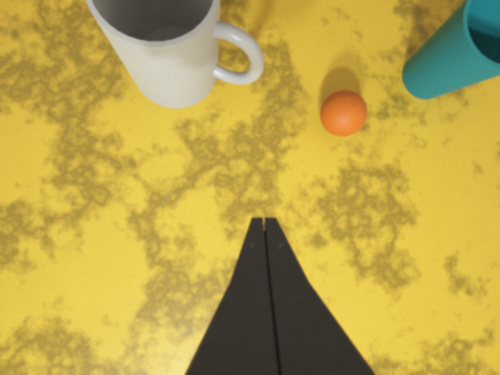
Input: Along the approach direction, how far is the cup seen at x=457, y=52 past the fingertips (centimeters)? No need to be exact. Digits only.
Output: 16
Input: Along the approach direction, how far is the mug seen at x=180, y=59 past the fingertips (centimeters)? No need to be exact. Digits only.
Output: 12
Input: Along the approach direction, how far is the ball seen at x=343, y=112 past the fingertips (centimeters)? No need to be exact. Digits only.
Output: 16
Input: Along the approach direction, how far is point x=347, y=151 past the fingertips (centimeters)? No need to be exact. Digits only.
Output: 18
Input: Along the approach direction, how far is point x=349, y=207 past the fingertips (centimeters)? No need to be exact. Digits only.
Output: 15
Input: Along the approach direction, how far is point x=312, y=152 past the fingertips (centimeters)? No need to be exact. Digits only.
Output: 17
